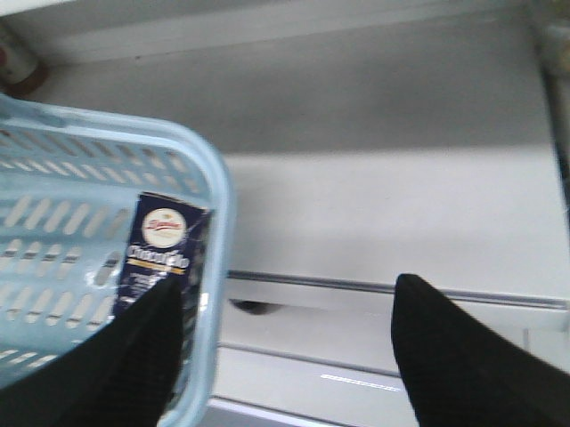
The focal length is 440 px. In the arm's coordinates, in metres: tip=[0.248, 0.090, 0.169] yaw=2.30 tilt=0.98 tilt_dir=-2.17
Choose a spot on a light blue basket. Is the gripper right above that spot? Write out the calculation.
Light blue basket: at (76, 166)
Spot straight below the gripper: (389, 410)
Gap right in the image ~ -0.222 m
Gap up in the image ~ 0.178 m
Image right, in the arm's axes = (cos(yaw), sin(yaw)) = (cos(2.30), sin(2.30)) = (-0.666, 0.746)
Image up, in the arm's axes = (-sin(yaw), cos(yaw)) = (-0.746, -0.666)
Move = gap right * image right + gap up * image up = -0.222 * (-0.666, 0.746) + 0.178 * (-0.746, -0.666) = (0.015, -0.284) m
Target = tip + move = (0.248, 0.090) + (0.015, -0.284) = (0.263, -0.194) m
Length of the move = sqrt(0.015**2 + (-0.284)**2) = 0.284 m
Lined up (within 0.02 m)? 0.284 >= 0.02, so no
